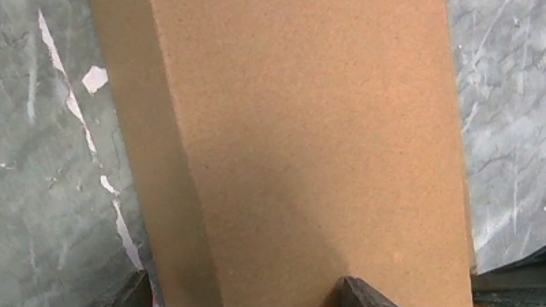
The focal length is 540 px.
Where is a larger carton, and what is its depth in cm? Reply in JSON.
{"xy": [273, 26], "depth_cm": 12.8}
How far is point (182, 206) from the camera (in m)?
0.14
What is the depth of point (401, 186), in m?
0.16
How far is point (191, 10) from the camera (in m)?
0.12
